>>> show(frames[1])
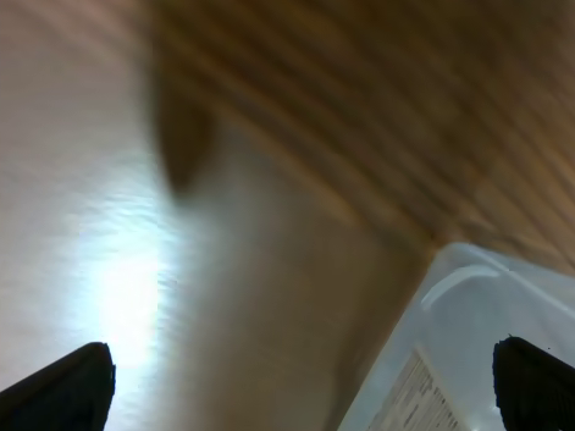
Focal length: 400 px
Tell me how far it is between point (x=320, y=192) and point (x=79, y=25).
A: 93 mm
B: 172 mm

A

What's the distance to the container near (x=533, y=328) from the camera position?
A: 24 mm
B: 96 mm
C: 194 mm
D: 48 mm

C

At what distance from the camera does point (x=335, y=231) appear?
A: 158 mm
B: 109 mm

A

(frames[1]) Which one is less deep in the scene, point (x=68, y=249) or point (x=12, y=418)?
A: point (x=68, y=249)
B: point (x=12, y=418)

B

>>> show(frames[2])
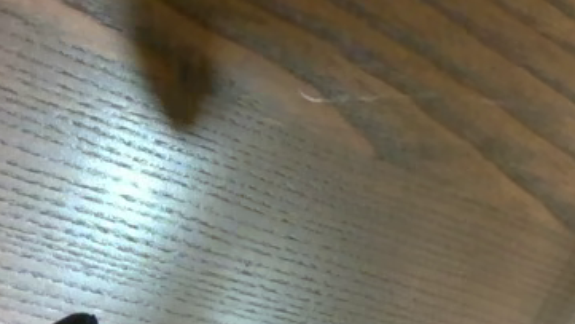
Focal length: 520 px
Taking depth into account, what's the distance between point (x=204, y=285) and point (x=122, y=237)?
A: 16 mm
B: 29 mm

B

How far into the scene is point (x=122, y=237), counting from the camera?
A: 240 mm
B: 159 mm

B

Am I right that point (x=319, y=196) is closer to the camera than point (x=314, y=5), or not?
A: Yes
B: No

B

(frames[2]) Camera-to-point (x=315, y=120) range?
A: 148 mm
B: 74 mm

A

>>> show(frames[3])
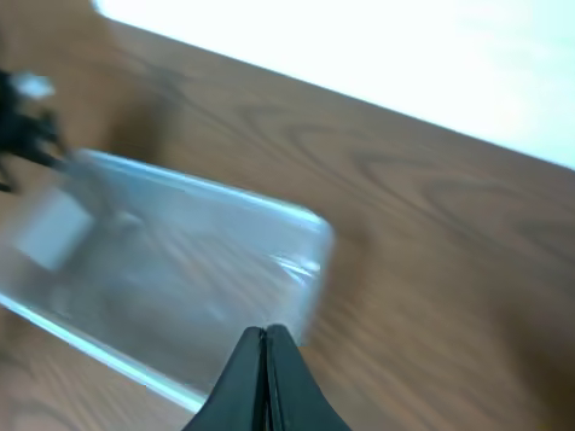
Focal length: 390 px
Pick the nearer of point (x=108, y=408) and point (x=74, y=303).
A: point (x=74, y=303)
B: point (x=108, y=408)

B

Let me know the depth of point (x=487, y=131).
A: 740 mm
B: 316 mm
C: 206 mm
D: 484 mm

D

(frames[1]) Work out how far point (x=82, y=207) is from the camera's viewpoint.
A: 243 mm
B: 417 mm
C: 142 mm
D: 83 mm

C

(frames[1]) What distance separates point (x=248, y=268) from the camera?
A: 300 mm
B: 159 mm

B

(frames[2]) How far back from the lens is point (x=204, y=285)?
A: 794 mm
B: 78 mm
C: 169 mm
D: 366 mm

C

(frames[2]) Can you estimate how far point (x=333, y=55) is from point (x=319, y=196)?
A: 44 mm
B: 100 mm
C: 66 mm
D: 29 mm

A

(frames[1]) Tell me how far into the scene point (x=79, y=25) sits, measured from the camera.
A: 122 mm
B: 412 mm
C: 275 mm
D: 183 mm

A

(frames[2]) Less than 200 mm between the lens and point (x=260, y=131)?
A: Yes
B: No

A

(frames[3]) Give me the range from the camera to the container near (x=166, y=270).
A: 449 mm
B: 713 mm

A

